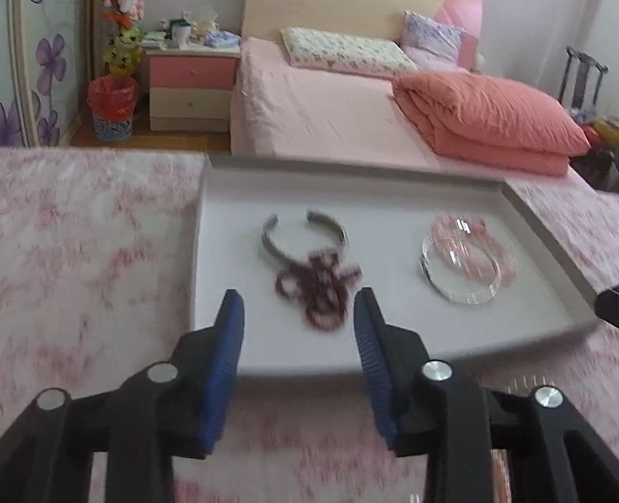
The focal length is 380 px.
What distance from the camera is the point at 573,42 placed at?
2.23 m

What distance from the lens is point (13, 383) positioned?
0.537 ft

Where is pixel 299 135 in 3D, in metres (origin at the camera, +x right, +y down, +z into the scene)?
(-0.029, -0.350, 1.118)

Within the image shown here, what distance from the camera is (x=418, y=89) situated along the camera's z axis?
1.36 metres

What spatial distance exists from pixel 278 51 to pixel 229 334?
1.93 m

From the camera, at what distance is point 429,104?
1299 mm

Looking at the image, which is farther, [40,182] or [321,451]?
[40,182]

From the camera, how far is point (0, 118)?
37.40 inches

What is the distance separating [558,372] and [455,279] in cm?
12.1

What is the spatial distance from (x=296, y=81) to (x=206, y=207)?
1.33 metres

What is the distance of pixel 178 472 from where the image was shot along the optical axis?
6.33 inches

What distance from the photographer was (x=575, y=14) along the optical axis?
2.06 meters

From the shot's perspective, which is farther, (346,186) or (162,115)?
(162,115)

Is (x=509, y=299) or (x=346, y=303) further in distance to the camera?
(x=509, y=299)

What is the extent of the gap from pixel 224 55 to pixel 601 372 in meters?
1.85

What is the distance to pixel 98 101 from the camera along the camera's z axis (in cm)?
153.1

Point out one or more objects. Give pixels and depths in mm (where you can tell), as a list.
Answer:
- grey open cuff bangle (305,231)
- pink bead bracelet (476,237)
- white tray (266,342): 230 mm

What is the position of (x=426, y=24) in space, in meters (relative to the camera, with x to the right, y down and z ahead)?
(0.685, -1.277, 1.833)
